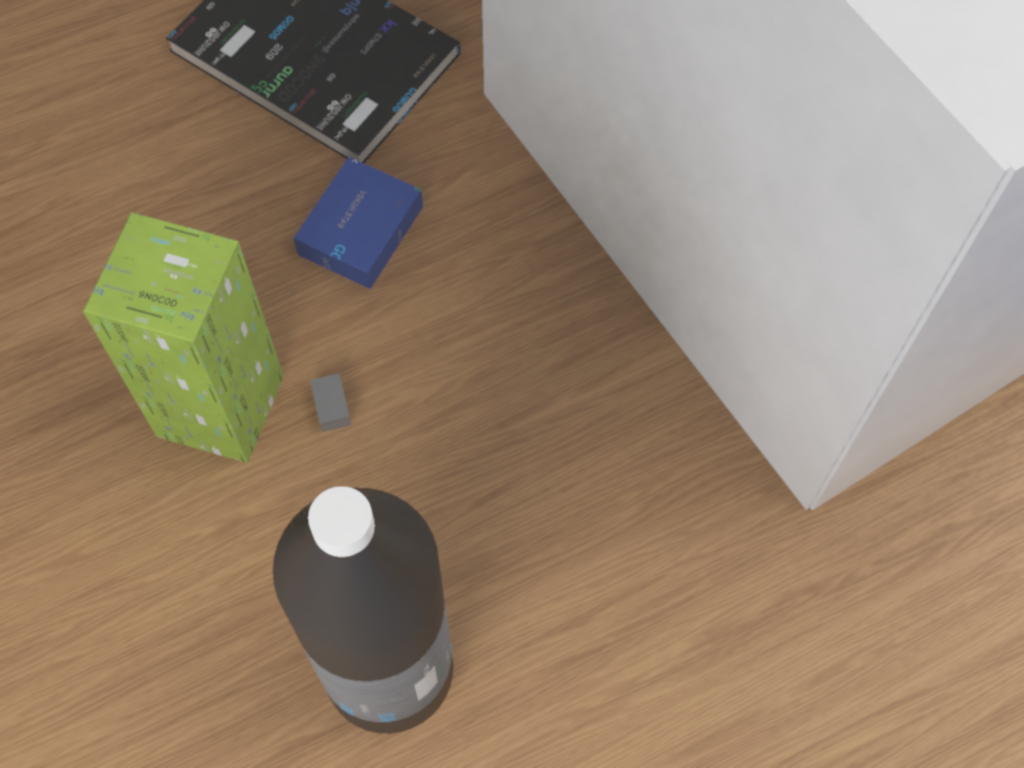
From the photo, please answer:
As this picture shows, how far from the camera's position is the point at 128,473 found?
100.6 cm

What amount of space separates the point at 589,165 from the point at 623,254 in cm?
7.5

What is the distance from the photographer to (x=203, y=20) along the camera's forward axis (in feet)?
3.795

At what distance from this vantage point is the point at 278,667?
0.948 m

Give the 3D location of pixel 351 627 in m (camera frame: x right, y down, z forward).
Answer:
(-0.082, 0.124, 0.709)

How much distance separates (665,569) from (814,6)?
0.443 m

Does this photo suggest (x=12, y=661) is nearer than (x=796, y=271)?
No

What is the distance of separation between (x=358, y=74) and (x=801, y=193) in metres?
0.486

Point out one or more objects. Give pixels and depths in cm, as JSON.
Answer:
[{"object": "block", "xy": [330, 402], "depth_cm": 101.3}, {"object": "box", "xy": [359, 222], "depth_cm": 106.4}]

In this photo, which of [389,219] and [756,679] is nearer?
[756,679]

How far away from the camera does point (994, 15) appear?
0.637 metres

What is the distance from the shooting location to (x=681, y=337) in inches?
40.90

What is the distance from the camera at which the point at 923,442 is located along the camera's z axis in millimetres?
1020

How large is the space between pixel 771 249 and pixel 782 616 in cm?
27.6

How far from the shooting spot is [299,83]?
1.130 m

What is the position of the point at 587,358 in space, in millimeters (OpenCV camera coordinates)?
(57, -19, 1047)

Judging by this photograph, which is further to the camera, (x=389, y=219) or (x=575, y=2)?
(x=389, y=219)

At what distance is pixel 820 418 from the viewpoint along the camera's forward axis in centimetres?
89.7
